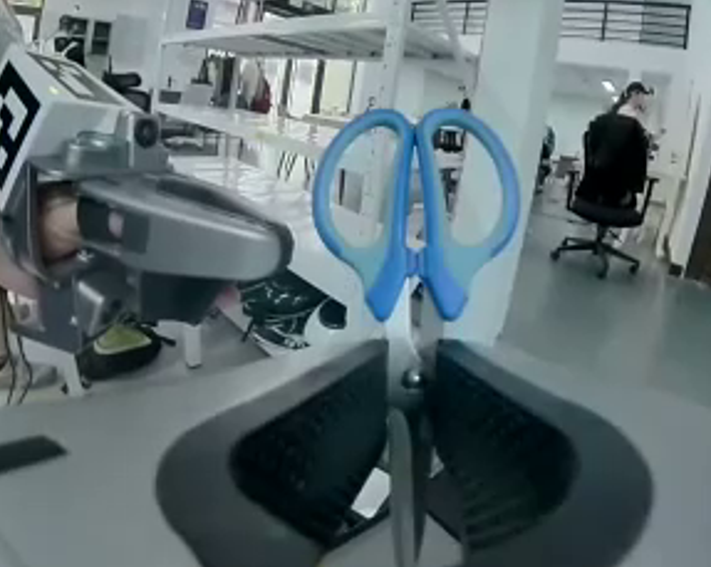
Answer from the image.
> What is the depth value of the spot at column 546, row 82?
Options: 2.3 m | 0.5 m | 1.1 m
1.1 m
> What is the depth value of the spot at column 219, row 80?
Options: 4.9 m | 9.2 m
4.9 m
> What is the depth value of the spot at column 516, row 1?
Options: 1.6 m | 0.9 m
0.9 m
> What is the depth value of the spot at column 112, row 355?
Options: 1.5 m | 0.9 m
1.5 m
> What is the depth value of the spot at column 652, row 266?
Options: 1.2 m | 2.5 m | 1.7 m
2.5 m
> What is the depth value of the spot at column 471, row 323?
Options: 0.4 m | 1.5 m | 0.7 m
1.5 m
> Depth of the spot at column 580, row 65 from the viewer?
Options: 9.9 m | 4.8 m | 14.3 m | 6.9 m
4.8 m
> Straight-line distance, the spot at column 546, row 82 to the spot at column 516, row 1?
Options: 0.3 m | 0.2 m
0.3 m
